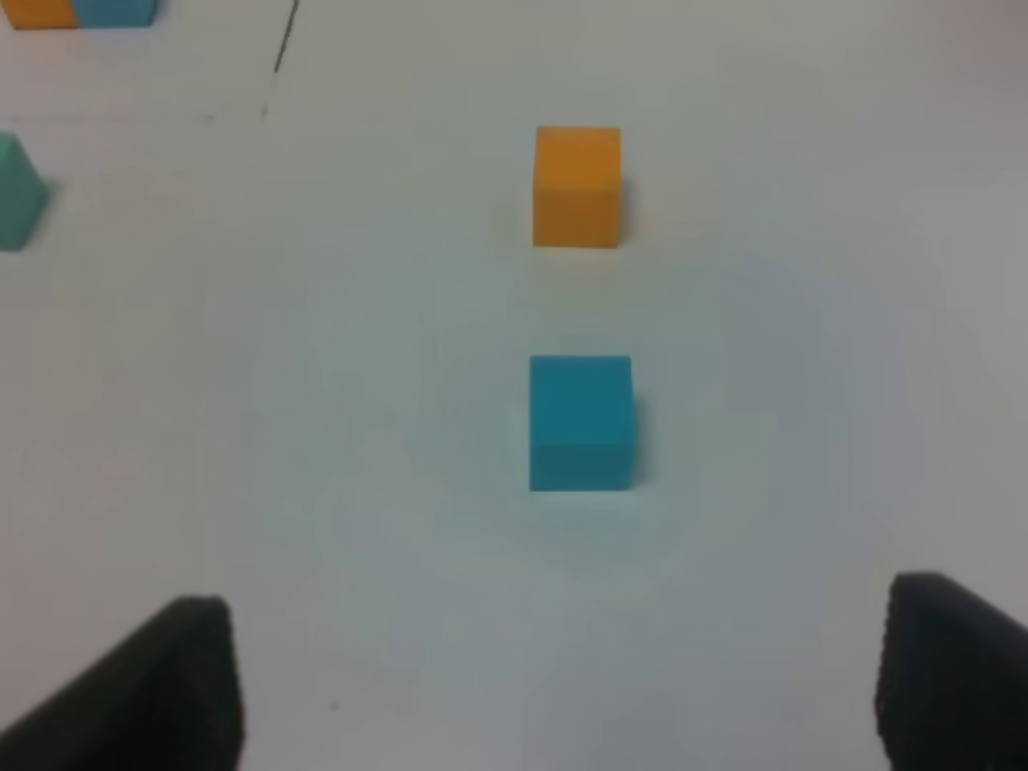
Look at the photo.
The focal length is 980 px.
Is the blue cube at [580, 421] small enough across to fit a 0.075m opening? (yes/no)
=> Yes.
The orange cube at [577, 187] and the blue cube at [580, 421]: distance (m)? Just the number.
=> 0.127
